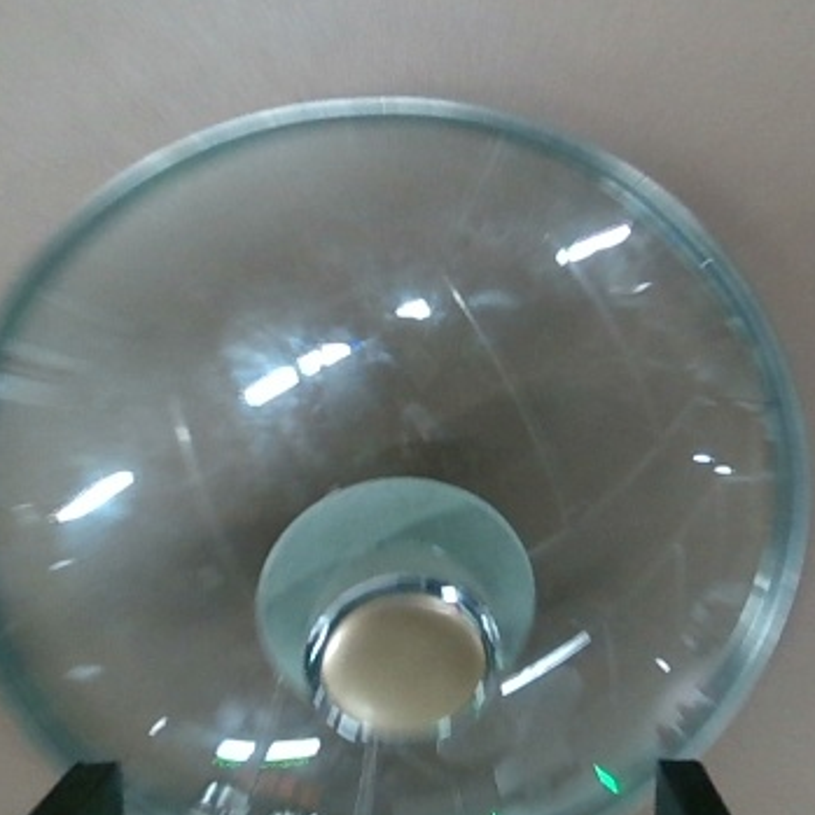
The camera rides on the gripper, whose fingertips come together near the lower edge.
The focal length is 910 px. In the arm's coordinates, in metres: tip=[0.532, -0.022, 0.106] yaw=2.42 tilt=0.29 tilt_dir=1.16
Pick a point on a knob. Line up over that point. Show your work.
Knob: pixel (402, 659)
Going straight down, the gripper lands at: (383, 622)
Error right in the picture: about 0.004 m
Error up in the picture: about -0.010 m
Picture right, in the arm's axes = (cos(yaw), sin(yaw)) = (cos(2.42), sin(2.42)) = (-0.751, 0.661)
Picture up, in the arm's axes = (-sin(yaw), cos(yaw)) = (-0.661, -0.751)
Move = error right * picture right + error up * picture up = 0.004 * (-0.751, 0.661) + (-0.010) * (-0.661, -0.751) = (0.004, 0.010) m
Goal = tip + move = (0.532, -0.022) + (0.004, 0.010) = (0.536, -0.012) m
Distance to move = sqrt(0.004^2 + 0.010^2) = 0.011 m
Lined up before moving (within 0.02 m)? 0.011 < 0.02, so yes
